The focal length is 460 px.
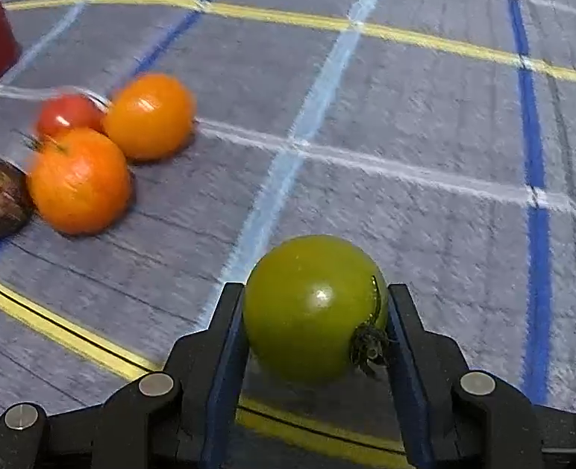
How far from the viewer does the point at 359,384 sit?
132 mm

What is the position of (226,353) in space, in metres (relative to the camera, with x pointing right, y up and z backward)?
(-0.012, -0.024, -0.088)

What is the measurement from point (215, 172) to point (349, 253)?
0.098 meters

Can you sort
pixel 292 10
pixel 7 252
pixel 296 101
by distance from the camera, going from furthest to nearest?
pixel 292 10 > pixel 296 101 > pixel 7 252

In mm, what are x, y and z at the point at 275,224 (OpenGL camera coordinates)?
(-4, 4, -167)

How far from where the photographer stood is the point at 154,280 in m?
0.155

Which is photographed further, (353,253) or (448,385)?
(353,253)

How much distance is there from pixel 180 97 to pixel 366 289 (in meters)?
0.122

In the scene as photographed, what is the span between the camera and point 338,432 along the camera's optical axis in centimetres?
12.3

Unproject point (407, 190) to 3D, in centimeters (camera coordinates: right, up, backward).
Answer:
(4.7, 1.7, -17.4)

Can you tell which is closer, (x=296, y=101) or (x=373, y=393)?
(x=373, y=393)

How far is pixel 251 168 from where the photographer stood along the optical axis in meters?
0.185

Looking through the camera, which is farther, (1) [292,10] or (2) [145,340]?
(1) [292,10]

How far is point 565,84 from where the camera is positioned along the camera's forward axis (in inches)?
8.44

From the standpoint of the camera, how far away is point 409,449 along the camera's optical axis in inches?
2.96

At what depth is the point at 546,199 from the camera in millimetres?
167

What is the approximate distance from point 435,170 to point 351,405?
101mm

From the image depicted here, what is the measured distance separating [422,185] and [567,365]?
8.9 cm

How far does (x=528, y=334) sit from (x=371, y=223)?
0.227 ft

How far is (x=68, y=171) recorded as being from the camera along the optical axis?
0.489 feet

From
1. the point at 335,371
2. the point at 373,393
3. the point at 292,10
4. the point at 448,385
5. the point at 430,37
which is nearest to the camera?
the point at 448,385

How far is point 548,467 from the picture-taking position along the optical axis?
0.062 metres
